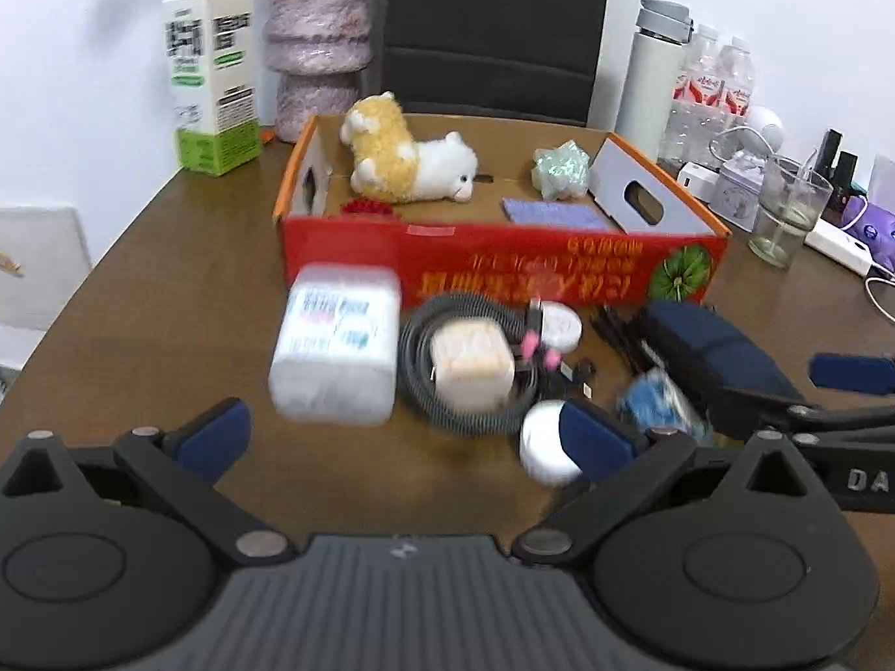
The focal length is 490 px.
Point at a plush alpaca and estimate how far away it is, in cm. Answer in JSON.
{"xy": [395, 168], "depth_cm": 41.3}
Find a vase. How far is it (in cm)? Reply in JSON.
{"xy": [319, 27], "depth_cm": 47.6}
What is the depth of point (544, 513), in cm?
20.8
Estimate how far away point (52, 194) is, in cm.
72.9
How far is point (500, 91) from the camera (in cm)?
52.9
